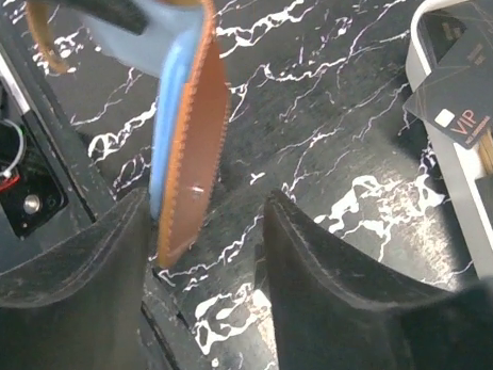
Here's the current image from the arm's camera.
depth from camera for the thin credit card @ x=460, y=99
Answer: 32.5 cm
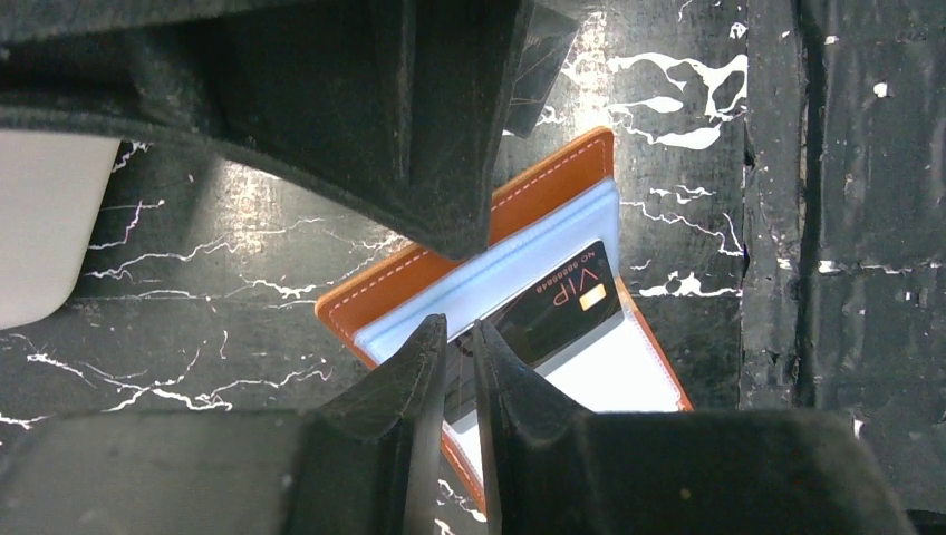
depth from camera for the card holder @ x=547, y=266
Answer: 16.2 cm
